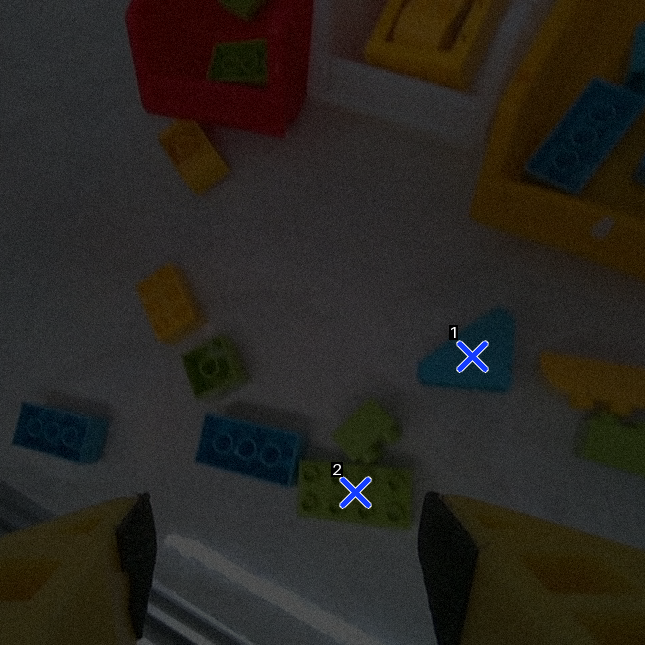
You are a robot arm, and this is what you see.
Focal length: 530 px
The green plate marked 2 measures 3.2 cm across.
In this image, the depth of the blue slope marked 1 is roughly 27.6 cm.
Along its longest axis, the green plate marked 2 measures 6.4 cm.
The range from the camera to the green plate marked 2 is 29.3 cm.
